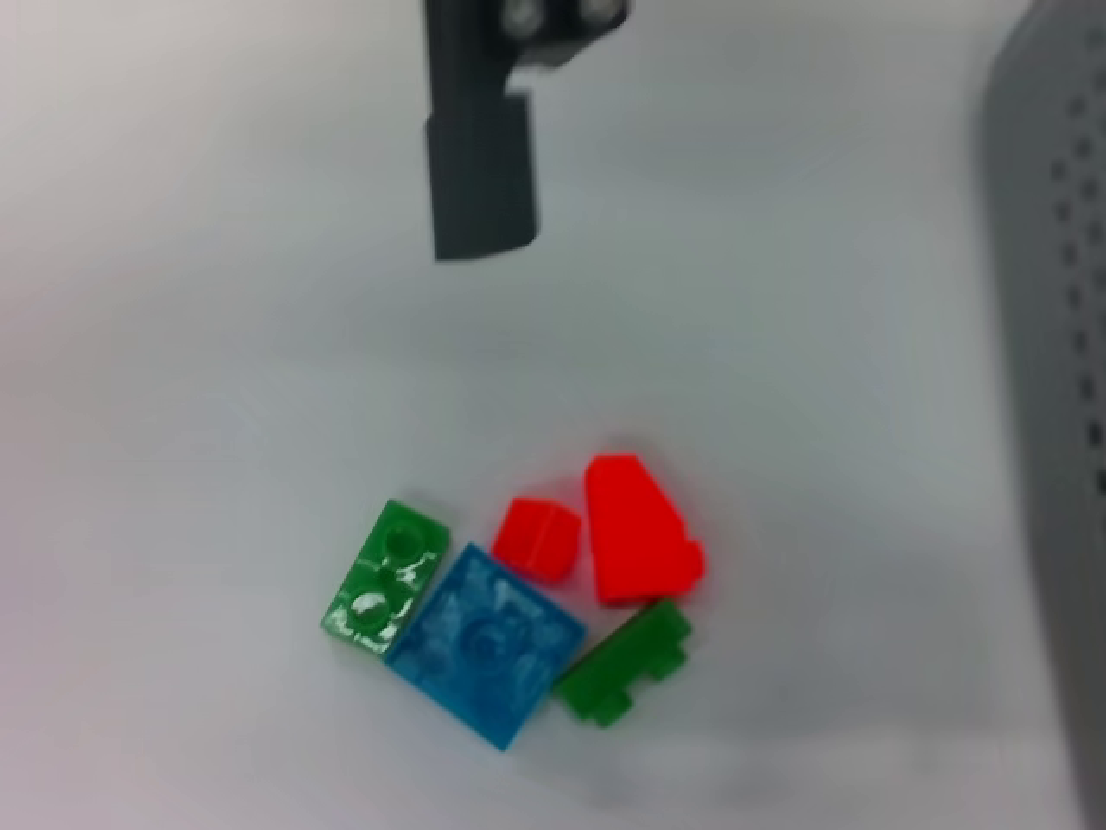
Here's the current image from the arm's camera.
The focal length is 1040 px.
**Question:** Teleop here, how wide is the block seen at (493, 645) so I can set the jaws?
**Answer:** 0.033 meters

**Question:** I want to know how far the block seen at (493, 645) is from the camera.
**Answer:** 0.228 meters

